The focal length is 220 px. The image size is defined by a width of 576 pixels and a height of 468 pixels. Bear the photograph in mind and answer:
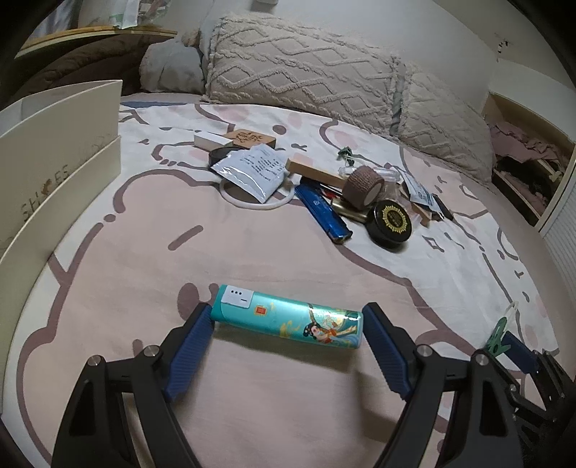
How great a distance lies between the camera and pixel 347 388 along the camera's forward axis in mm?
101

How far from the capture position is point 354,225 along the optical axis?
0.693 feet

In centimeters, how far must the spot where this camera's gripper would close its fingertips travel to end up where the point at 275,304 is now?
2.6

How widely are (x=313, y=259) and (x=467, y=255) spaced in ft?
0.76

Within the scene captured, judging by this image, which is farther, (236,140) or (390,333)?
(236,140)

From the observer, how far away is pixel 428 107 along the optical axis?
1.943 feet

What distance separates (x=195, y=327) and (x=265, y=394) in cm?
4.9

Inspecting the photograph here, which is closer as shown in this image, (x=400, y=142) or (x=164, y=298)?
(x=164, y=298)

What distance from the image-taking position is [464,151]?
675mm

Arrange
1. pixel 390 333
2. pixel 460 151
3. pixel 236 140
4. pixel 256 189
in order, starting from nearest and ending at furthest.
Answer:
pixel 390 333, pixel 256 189, pixel 236 140, pixel 460 151

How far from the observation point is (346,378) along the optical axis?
0.10 meters

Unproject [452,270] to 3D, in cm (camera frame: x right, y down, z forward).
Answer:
(18.6, 2.6, 19.5)

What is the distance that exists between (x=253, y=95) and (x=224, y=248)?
0.62m

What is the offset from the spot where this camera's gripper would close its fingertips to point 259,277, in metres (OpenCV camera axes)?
(-0.017, -0.015, 0.016)

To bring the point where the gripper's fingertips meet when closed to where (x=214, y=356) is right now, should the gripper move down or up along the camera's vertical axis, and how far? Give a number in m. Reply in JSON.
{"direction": "down", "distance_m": 0.023}

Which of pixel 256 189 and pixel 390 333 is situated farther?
pixel 256 189

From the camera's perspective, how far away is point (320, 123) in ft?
1.22

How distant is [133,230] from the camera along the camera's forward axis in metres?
0.15

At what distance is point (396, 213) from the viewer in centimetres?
20.2

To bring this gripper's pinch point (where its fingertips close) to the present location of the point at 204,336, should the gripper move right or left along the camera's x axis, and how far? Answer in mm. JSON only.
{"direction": "left", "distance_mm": 39}

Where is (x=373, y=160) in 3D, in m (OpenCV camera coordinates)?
(0.162, -0.159, 0.362)

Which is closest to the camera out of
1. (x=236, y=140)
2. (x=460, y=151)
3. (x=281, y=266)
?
(x=281, y=266)

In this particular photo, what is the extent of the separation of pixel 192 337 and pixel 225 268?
68 millimetres

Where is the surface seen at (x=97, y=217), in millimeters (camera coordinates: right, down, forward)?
(-172, -27, 146)

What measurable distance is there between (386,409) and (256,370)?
0.08m

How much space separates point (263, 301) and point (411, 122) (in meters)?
0.87

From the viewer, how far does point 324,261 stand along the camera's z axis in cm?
16.7
